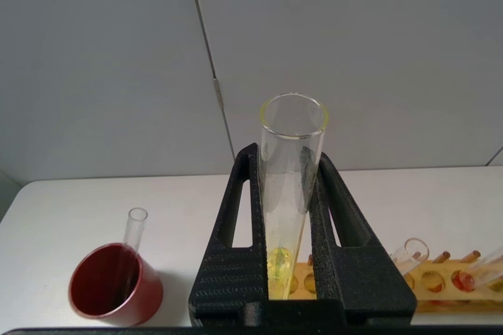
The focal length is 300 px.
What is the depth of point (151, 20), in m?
0.300
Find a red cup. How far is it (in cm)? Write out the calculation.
Location: (95, 283)
Endpoints: (78, 265), (153, 314)
Apparent span = √((153 - 78)² + (314 - 265)²) = 90 px
Real span ≈ 11.0 cm
Distance = focal length · real span / apparent span = 300 · 11.0 / 90 = 36.7 cm
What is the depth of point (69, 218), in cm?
49.6
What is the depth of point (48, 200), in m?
0.522
